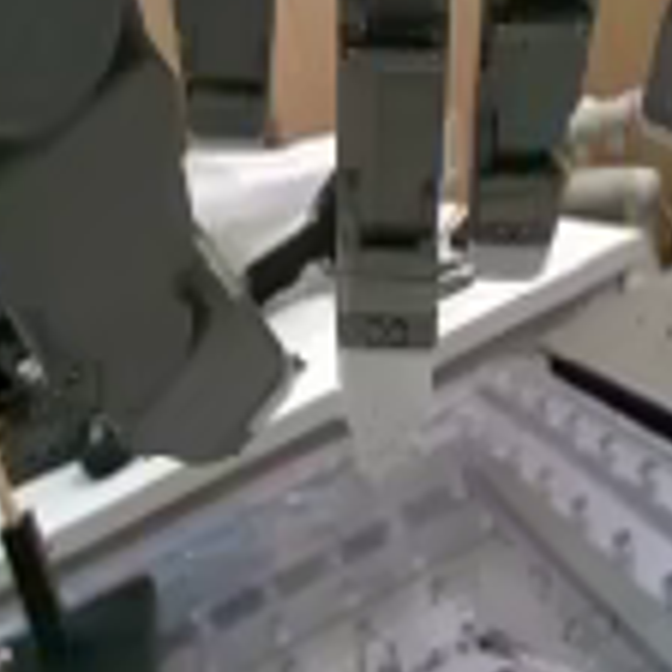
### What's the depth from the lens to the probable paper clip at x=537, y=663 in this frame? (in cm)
roughly 20.7 cm

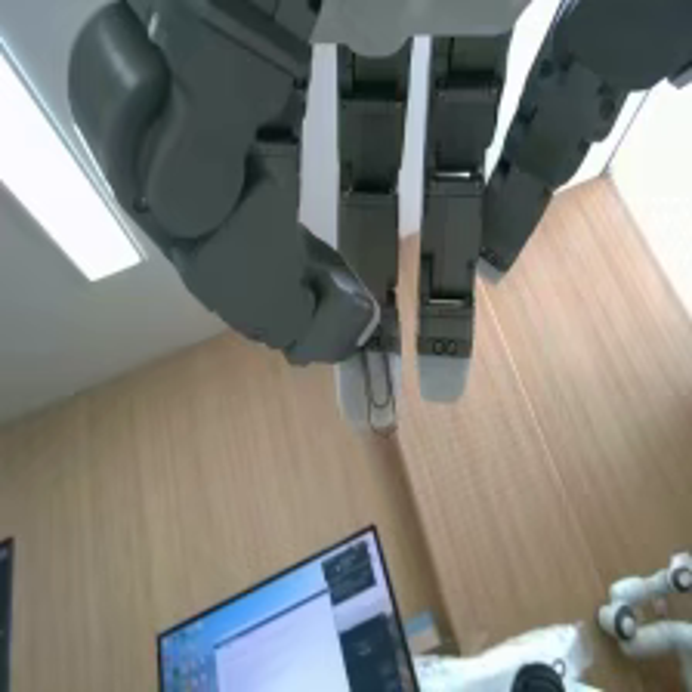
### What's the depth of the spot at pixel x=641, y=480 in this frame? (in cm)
roughly 264.5 cm

